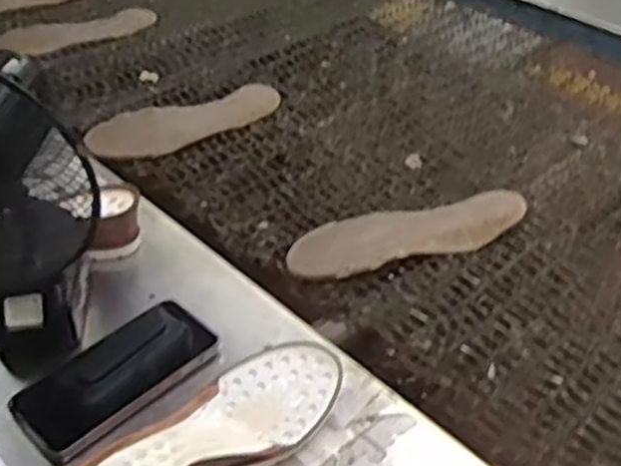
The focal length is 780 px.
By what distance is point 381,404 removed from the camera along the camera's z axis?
0.648m

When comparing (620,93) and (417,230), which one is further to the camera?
(620,93)

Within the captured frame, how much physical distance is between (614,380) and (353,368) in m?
0.241

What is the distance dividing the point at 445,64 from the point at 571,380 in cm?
60.2

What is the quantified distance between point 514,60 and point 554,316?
528 millimetres

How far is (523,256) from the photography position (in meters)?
0.820

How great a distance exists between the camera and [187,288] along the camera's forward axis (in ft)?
2.510

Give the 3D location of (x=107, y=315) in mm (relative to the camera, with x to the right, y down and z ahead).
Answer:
(-199, 80, 790)

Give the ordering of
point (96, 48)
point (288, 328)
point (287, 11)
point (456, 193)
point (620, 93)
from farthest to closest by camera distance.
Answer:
point (287, 11) > point (96, 48) > point (620, 93) > point (456, 193) > point (288, 328)

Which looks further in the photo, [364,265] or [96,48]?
[96,48]

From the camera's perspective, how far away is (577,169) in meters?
0.937

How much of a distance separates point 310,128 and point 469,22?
390 mm

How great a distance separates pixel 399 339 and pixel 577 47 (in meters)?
0.693

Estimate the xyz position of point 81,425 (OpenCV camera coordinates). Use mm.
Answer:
(-174, 146, 619)

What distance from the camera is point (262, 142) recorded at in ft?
3.357

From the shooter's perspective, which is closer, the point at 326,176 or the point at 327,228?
the point at 327,228

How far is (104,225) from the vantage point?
0.775m

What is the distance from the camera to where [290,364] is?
0.651 meters

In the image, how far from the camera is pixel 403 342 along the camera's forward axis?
2.385 feet

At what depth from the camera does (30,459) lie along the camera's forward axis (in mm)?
623

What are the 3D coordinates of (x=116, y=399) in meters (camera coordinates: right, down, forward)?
(-0.152, 0.131, 0.638)

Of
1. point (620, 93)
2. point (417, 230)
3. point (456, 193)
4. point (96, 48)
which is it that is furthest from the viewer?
point (96, 48)

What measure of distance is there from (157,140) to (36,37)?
14.83 inches
